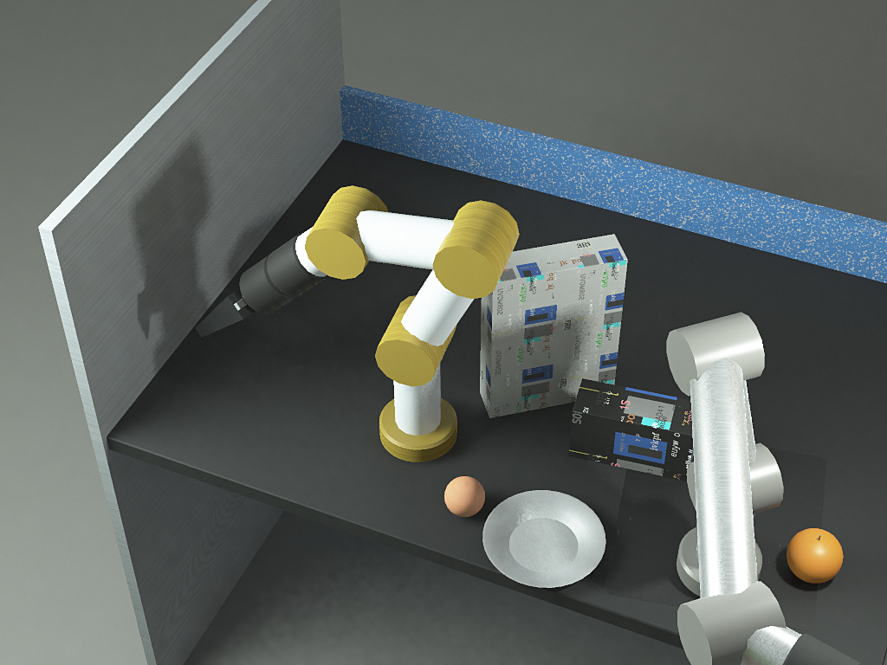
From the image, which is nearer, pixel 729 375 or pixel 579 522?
pixel 729 375

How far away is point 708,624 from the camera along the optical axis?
1641 mm

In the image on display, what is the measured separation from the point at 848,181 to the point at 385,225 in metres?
2.072

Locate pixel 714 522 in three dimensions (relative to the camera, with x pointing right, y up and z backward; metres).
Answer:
(0.309, -0.217, -1.730)

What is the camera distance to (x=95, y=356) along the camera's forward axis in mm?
2143

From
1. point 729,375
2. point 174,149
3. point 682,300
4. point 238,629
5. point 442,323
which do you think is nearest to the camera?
point 729,375

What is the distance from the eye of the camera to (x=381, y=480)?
2.174 metres

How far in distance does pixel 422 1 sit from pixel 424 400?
7.984 ft

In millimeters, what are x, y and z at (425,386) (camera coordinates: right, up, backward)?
(-25, -76, -2122)

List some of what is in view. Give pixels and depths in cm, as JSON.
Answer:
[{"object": "ball", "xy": [464, 496], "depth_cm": 208.8}]

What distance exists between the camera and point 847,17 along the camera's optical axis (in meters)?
4.266

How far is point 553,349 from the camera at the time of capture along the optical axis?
219.2 cm

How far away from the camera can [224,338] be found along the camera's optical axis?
238.6cm

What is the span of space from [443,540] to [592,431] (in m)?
0.265

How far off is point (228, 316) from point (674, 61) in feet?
7.528

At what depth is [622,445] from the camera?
2157 millimetres

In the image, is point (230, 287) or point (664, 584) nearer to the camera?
point (664, 584)

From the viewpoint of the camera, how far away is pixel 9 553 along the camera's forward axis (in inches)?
115.32
